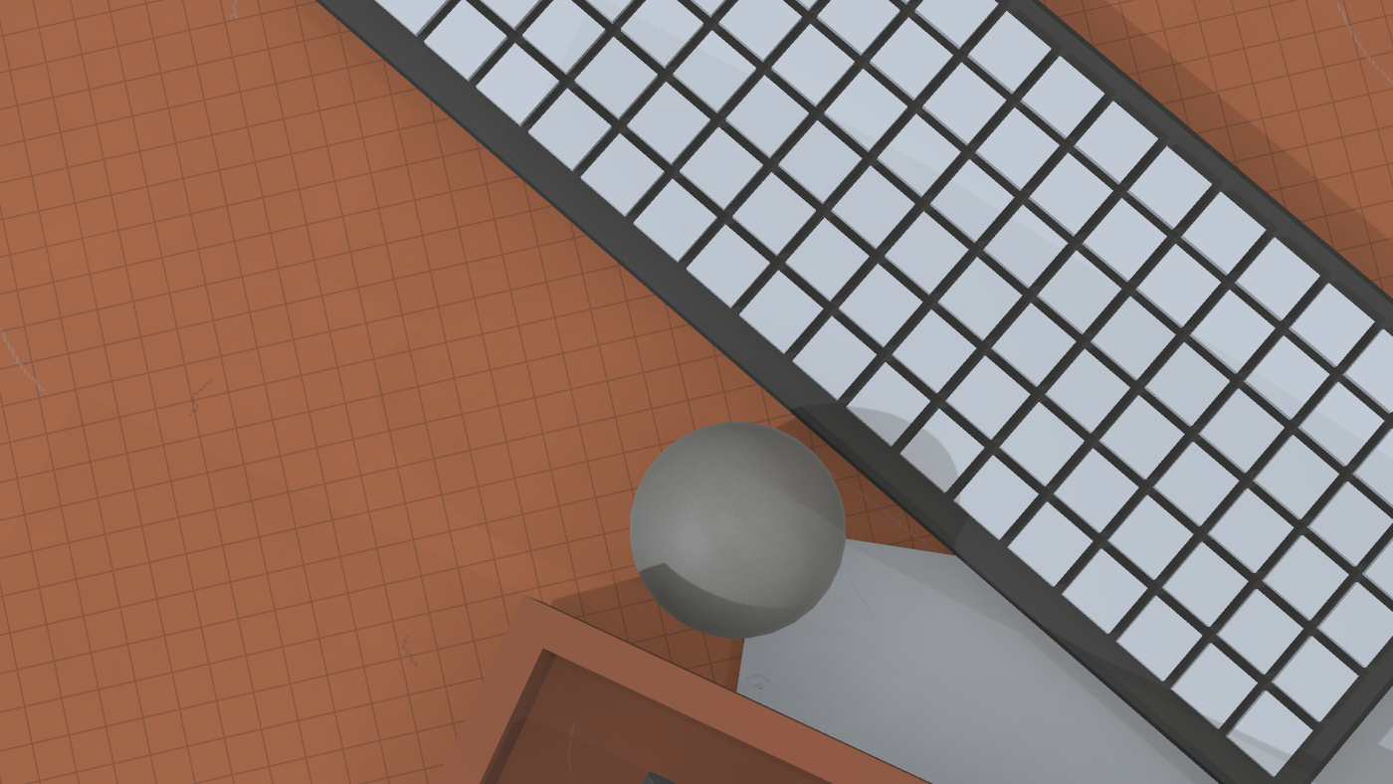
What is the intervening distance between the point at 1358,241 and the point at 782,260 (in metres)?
0.162

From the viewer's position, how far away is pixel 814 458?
0.632 metres

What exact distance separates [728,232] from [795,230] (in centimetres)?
1.8

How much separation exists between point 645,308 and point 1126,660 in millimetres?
162

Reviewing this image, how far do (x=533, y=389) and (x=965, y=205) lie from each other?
5.06 inches

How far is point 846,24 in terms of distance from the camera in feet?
2.184

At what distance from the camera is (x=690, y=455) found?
2.046ft

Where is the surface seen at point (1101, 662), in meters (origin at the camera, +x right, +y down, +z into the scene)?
(0.108, 0.072, 0.650)

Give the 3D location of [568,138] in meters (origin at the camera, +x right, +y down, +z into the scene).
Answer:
(-0.035, -0.069, 0.662)

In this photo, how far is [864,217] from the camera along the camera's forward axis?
66.0 cm

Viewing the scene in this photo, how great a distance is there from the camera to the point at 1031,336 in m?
0.656

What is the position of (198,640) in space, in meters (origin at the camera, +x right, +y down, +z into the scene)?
(-0.136, 0.068, 0.667)

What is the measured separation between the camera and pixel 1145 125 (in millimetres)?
666

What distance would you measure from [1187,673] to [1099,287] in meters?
0.106

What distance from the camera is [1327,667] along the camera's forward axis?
0.647 meters

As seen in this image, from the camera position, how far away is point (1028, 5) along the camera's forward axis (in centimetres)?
66.9

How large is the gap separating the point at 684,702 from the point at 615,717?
0.075 metres

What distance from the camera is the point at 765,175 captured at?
66.4cm
